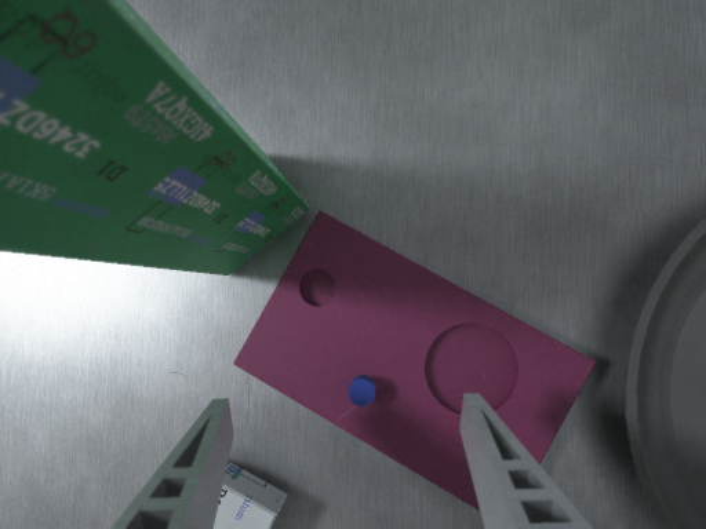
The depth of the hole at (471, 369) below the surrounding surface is 4mm.
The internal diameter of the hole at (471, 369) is 34mm.
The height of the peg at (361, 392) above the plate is 9mm.
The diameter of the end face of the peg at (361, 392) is 9mm.
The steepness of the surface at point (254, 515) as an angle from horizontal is 0 deg.
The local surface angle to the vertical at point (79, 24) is 0 deg.
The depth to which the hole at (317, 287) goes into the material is 5mm.
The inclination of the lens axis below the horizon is 84 deg.
